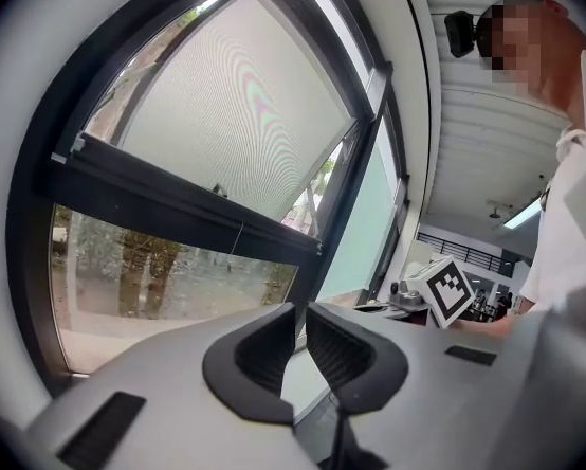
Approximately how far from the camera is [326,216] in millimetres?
735

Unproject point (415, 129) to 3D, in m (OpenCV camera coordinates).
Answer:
(1.290, -1.109, 1.229)

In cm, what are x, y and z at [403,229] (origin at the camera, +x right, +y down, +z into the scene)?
(214.9, -9.6, 272.3)

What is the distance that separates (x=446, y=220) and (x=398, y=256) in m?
1.88

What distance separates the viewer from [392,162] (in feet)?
5.33

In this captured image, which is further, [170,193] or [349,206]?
[349,206]

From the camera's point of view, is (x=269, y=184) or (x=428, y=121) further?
(x=428, y=121)

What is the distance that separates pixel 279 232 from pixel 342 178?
44.7cm

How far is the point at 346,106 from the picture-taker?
0.68 meters

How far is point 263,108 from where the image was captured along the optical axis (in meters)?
0.53

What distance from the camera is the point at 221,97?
1.398 feet

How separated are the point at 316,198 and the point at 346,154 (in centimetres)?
28.6

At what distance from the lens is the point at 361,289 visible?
2045 mm

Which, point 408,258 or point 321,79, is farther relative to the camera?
point 408,258

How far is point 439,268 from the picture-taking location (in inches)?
5.59

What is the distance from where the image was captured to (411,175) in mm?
1990

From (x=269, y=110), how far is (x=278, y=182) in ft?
1.10

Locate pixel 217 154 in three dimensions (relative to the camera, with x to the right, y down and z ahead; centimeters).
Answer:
(-29.4, -30.9, 54.3)

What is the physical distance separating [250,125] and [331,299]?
1.31 m

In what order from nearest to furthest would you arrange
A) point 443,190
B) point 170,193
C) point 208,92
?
1. point 170,193
2. point 208,92
3. point 443,190

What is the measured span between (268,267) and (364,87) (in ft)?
3.29

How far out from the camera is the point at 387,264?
267.1 centimetres

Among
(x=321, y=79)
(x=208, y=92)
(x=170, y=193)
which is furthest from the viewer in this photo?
(x=321, y=79)
